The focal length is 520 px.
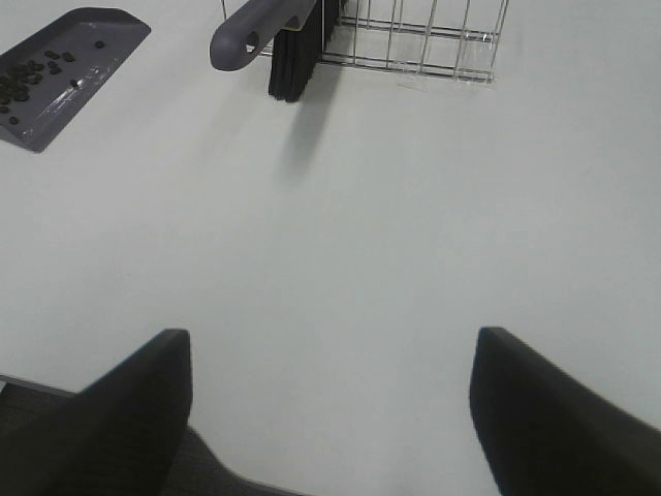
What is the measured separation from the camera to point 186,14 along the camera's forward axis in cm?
62.8

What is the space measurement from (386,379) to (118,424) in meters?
0.285

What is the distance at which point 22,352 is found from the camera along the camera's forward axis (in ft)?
1.178

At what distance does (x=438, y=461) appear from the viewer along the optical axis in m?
0.317

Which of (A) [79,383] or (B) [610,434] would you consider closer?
(B) [610,434]

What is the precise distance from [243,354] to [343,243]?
0.393 feet

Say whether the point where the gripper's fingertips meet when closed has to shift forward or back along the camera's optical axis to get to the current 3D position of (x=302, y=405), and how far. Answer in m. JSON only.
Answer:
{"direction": "forward", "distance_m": 0.217}

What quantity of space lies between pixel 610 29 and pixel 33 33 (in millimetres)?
671

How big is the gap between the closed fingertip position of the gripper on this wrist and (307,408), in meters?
0.232

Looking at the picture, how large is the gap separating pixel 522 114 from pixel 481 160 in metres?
0.084

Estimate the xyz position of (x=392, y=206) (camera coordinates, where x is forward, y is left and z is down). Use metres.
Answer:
(0.444, -0.054, -0.021)

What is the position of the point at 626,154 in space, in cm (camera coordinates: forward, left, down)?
(48.6, -27.5, -7.0)

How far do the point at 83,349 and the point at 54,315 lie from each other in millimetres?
39

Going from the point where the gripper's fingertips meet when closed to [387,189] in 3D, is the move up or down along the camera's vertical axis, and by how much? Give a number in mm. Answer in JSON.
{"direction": "up", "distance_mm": 67}

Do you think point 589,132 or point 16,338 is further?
point 589,132

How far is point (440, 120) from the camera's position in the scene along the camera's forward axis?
1.688 ft

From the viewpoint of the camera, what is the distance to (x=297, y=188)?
45.6 centimetres

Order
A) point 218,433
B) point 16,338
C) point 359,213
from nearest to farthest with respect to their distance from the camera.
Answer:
point 218,433, point 16,338, point 359,213

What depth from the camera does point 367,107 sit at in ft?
1.728

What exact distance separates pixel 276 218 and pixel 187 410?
12.66 inches

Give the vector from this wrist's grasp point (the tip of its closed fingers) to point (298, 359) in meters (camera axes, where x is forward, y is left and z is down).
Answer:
(0.237, 0.022, 0.058)

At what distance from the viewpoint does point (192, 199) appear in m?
0.446

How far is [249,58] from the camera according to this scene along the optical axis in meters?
0.376

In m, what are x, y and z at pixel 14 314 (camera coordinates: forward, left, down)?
(0.377, 0.228, 0.061)

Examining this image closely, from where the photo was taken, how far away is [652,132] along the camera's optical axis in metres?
0.505

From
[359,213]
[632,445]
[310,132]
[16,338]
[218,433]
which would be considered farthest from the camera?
[310,132]
